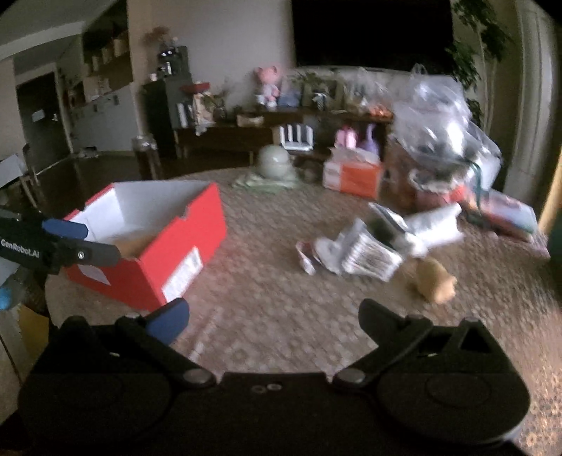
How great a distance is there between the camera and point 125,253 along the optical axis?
0.309m

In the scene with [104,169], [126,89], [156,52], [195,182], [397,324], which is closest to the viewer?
[397,324]

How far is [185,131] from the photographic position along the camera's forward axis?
7.593 ft

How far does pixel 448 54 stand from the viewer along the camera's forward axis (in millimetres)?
1053

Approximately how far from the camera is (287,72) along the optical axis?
6.048 feet

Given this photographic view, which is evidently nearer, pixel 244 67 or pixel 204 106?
pixel 244 67

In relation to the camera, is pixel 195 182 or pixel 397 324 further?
pixel 195 182

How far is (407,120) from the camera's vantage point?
0.431 meters

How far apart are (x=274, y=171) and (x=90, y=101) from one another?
4224 millimetres

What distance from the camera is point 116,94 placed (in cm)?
250.9

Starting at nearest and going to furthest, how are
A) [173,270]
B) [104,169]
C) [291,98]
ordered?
1. [173,270]
2. [291,98]
3. [104,169]

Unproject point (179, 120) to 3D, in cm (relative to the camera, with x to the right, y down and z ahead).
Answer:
(-96.8, -120.5, 233.0)

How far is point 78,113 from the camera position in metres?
3.237

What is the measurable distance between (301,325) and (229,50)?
2516 mm

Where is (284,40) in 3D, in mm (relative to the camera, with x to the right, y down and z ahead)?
(71, -1623, 1681)

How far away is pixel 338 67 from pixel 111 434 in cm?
210.6

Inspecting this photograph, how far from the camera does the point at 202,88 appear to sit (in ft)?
7.287

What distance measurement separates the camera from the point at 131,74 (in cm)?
235.6

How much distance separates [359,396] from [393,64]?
1.949 metres

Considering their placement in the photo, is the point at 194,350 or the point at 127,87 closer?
the point at 194,350

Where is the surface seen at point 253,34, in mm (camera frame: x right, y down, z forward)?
(-189, -1778, 1752)

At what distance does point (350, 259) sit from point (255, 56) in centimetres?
224.3

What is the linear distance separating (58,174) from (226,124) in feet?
10.932
